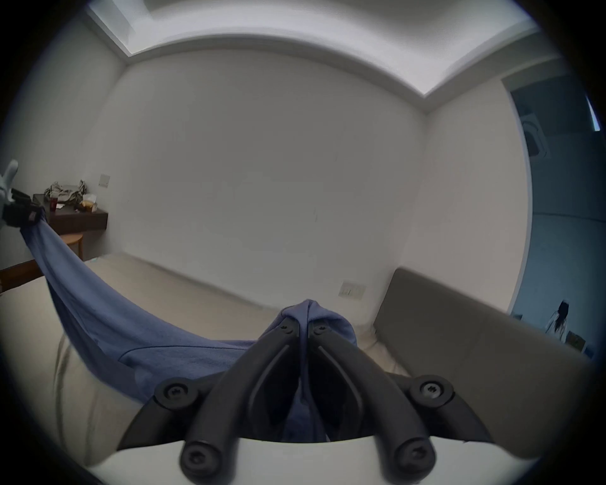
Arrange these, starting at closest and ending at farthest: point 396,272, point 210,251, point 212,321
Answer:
point 212,321
point 210,251
point 396,272

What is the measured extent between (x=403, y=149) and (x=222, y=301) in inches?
63.92

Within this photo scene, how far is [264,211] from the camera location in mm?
1039

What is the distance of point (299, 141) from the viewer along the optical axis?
3.313 ft

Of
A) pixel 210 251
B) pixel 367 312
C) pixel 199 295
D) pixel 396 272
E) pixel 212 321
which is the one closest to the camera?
pixel 212 321

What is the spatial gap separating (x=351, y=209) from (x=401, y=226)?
0.407 meters

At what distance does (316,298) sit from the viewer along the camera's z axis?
1142 mm

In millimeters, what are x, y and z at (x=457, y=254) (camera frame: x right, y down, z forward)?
(818, 58, 717)

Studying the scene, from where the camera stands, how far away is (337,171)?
1.058 m

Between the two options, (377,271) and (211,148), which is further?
(377,271)

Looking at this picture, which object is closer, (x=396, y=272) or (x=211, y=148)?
(x=211, y=148)

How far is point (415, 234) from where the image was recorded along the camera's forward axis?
3.575 ft

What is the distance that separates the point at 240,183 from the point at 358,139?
2.698ft

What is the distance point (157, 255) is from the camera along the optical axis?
987mm

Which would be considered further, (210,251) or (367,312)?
(367,312)

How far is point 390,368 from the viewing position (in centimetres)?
73.5

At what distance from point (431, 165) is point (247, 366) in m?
1.497

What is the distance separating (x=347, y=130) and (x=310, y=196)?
54.1cm

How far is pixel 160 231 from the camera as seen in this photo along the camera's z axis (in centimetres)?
97.2

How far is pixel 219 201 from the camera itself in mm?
1000

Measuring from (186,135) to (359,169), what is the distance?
3.908ft

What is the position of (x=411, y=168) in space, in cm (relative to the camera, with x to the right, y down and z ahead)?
(80.9, -55.6, 111.2)

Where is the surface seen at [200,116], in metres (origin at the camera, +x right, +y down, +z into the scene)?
(-0.703, -0.869, 0.906)
